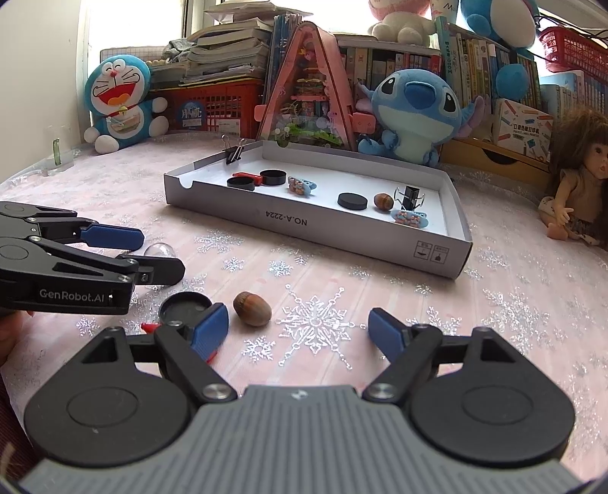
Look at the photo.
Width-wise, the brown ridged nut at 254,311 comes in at 0.023m.
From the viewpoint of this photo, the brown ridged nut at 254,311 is 0.154m away.
